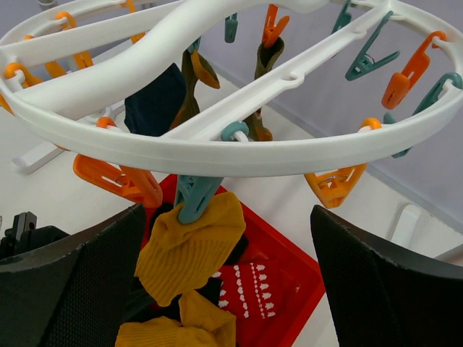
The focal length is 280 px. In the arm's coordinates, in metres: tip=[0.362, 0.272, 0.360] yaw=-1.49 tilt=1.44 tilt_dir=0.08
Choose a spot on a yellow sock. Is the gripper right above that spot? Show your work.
Yellow sock: pixel (182, 254)
Going straight down, the gripper lands at: (227, 207)
Offset right in the picture ≈ -0.027 m
Offset up in the picture ≈ -0.010 m
Picture right, in the arm's axes = (cos(yaw), sin(yaw)) = (cos(-1.49), sin(-1.49)) = (0.081, -0.997)
Picture up, in the arm's axes = (-sin(yaw), cos(yaw)) = (0.997, 0.081)
Move = offset right × picture right + offset up × picture up = -0.027 × (0.081, -0.997) + (-0.010) × (0.997, 0.081) = (-0.012, 0.026) m
New position = tip + move = (0.362, 0.272) + (-0.012, 0.026) = (0.350, 0.298) m
Distance to move = √((-0.012)² + 0.026²) = 0.029 m
Lined up (within 0.02 m)? 0.029 ≥ 0.02, so no
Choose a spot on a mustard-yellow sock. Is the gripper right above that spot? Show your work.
Mustard-yellow sock: pixel (161, 332)
Going straight down, the gripper lands at: (227, 207)
Offset right in the picture ≈ -0.067 m
Offset up in the picture ≈ -0.045 m
Picture right, in the arm's axes = (cos(yaw), sin(yaw)) = (cos(-1.49), sin(-1.49)) = (0.081, -0.997)
Picture up, in the arm's axes = (-sin(yaw), cos(yaw)) = (0.997, 0.081)
Move = offset right × picture right + offset up × picture up = -0.067 × (0.081, -0.997) + (-0.045) × (0.997, 0.081) = (-0.050, 0.063) m
New position = tip + move = (0.362, 0.272) + (-0.050, 0.063) = (0.312, 0.335) m
Distance to move = √((-0.050)² + 0.063²) = 0.080 m
Lined up (within 0.02 m)? 0.080 ≥ 0.02, so no
